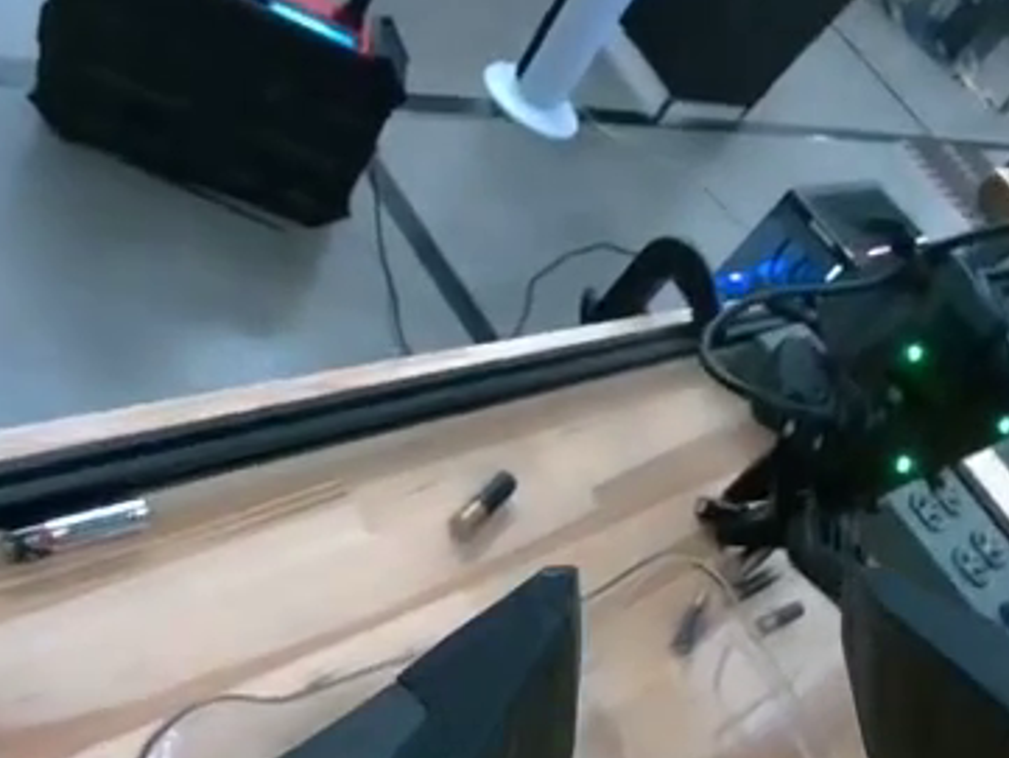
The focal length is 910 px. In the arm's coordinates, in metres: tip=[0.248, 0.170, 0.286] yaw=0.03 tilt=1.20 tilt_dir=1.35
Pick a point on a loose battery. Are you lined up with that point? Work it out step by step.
Loose battery: at (484, 504)
Where the gripper would land if lowered vertically: below the image
Offset right in the image ≈ 0.062 m
Offset up in the image ≈ 0.255 m
Image right, in the arm's axes = (cos(yaw), sin(yaw)) = (cos(0.03), sin(0.03)) = (1.000, 0.030)
Image up, in the arm's axes = (-sin(yaw), cos(yaw)) = (-0.030, 1.000)
Move = offset right · image right + offset up · image up = 0.062 · (1.000, 0.030) + 0.255 · (-0.030, 1.000) = (0.054, 0.257) m
New position = tip + move = (0.248, 0.170) + (0.054, 0.257) = (0.302, 0.427) m
Length of the move = √(0.054² + 0.257²) = 0.263 m
Lined up (within 0.02 m)? 0.263 ≥ 0.02, so no
